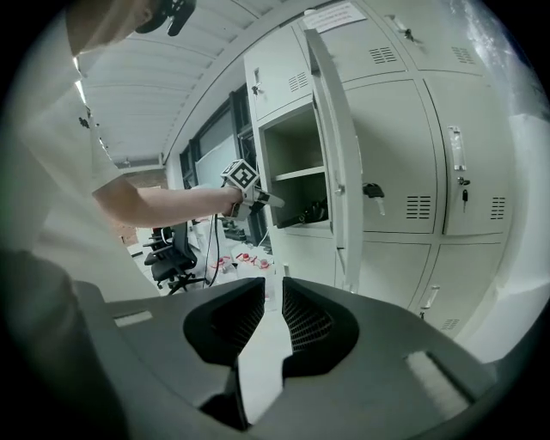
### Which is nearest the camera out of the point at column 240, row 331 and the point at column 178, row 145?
the point at column 240, row 331

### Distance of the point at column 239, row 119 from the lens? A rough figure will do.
1.4 metres

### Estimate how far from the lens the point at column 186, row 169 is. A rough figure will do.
2.8 metres

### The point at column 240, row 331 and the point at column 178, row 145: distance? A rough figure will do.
3.5 metres

